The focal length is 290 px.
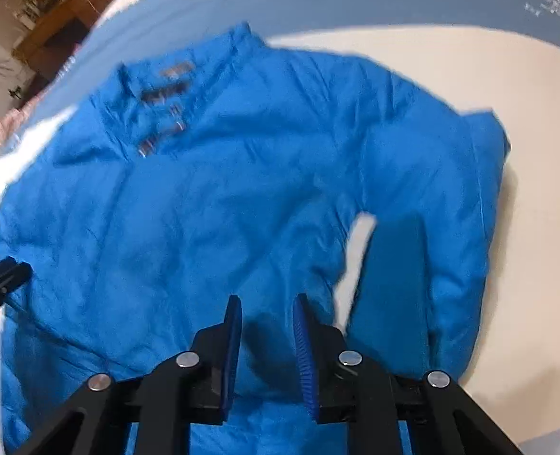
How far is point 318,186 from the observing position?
0.552 feet

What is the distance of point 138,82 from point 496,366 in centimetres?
40.0

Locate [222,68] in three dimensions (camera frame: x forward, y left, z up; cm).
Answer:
(23.4, 5.0, 14.4)

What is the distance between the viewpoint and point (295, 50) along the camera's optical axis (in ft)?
0.713

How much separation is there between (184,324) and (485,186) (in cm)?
17.7

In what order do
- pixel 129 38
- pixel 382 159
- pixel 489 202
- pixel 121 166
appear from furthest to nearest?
pixel 129 38, pixel 121 166, pixel 382 159, pixel 489 202

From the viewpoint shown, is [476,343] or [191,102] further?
[191,102]

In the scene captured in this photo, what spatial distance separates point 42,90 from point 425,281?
9.565ft

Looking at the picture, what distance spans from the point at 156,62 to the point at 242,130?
7.08 inches

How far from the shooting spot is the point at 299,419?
0.134 m

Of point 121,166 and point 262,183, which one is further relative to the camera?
point 121,166

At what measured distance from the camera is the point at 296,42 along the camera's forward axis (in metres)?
0.240

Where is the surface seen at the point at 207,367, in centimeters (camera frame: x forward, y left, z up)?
(7.6, 2.0, -4.0)

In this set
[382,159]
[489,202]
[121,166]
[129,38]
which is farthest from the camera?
[129,38]

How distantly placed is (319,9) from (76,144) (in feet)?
1.011

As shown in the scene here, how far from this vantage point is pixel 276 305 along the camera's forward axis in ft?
0.471

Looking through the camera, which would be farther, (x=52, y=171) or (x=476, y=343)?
(x=52, y=171)

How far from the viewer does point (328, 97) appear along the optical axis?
193 millimetres

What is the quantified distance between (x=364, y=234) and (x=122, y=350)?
0.165m

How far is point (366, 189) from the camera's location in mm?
162

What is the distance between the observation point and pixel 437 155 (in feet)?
0.453

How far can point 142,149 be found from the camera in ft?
0.781

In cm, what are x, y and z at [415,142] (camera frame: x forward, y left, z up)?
(15.1, -7.8, 4.9)
